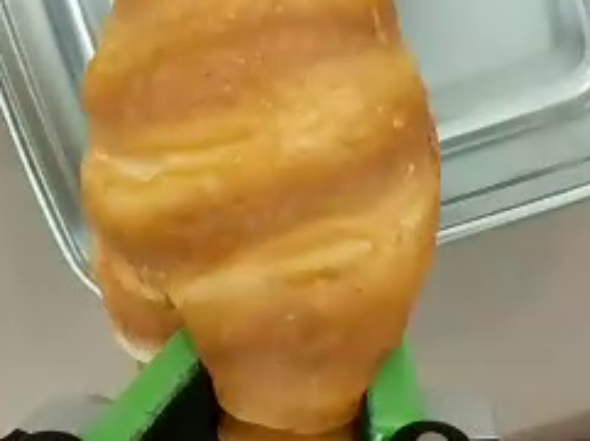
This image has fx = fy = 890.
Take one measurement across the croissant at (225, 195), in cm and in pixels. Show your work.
Real size ~ 5.0 cm
Opposite edges: (83, 191), (438, 201)
Size in the image = sqrt((438 - 83)**2 + (201 - 191)**2) = 355 px
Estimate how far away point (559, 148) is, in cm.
24.9
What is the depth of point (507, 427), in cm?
31.8
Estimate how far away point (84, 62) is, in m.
0.270
